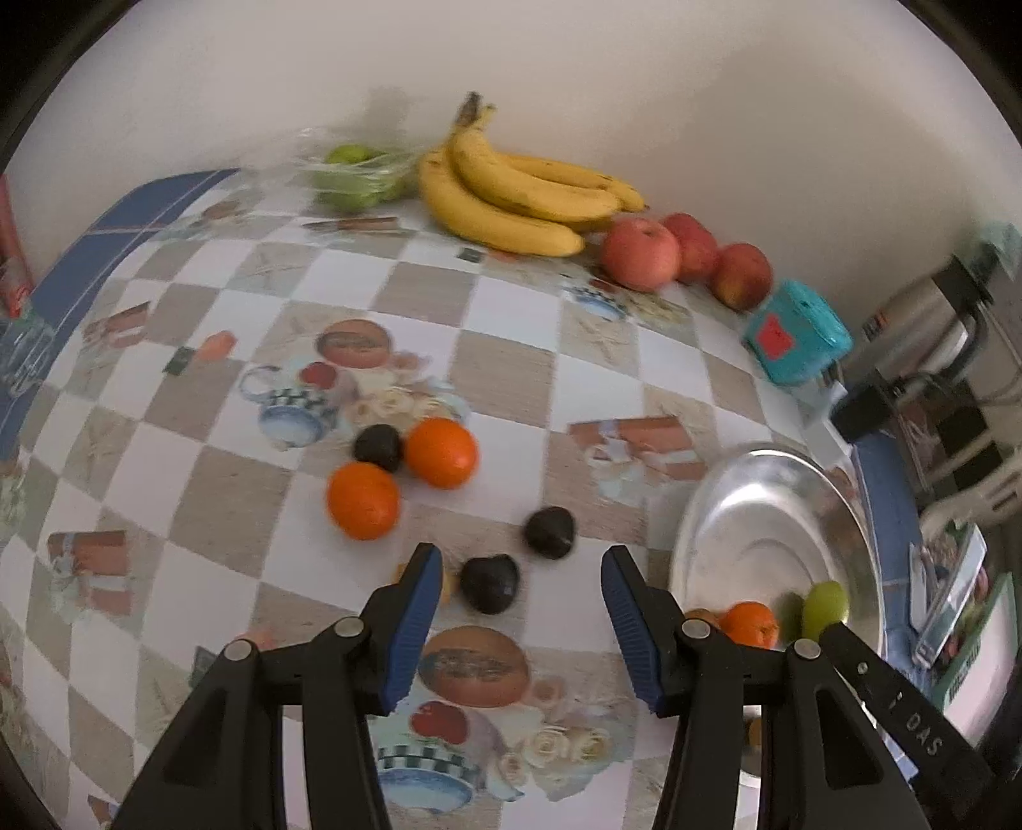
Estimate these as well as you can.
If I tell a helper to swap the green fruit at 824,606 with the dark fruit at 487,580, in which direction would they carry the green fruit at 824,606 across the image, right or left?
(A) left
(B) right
(A) left
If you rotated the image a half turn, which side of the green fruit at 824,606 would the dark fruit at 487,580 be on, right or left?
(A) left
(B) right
(B) right
